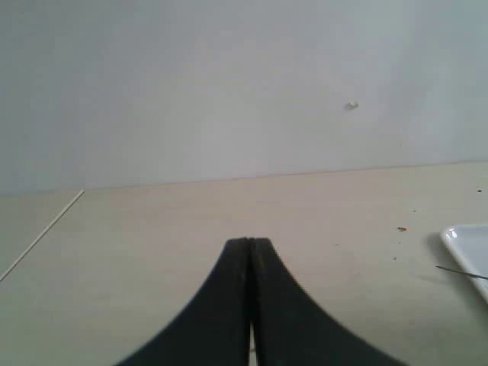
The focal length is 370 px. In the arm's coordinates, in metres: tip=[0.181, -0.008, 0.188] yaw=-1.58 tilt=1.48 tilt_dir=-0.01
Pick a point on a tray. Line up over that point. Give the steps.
Tray: pixel (469, 242)
Going straight down, the gripper lands: below the picture
Offset right in the picture ≈ 0.265 m
Offset up in the picture ≈ 0.285 m
Picture right, in the arm's axes = (cos(yaw), sin(yaw)) = (cos(-1.58), sin(-1.58)) = (-0.009, -1.000)
Picture up, in the arm's axes = (-sin(yaw), cos(yaw)) = (1.000, -0.009)
Move = offset right × picture right + offset up × picture up = 0.265 × (-0.009, -1.000) + 0.285 × (1.000, -0.009) = (0.283, -0.268) m
Goal = tip + move = (0.181, -0.008) + (0.283, -0.268) = (0.464, -0.276) m
Length of the move = √(0.283² + (-0.268)²) = 0.390 m
Lined up already (within 0.02 m)? 0.390 ≥ 0.02, so no
